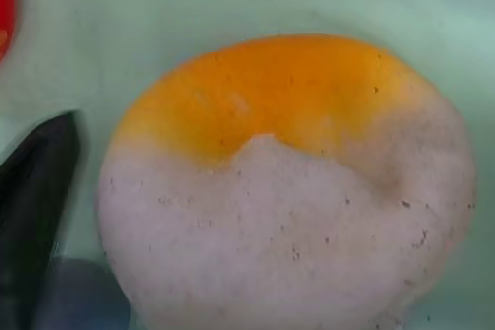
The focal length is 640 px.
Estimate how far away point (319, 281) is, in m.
0.09
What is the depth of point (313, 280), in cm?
9.4
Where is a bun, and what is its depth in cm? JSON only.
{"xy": [286, 215], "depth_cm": 9.6}
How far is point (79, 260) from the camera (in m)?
0.14
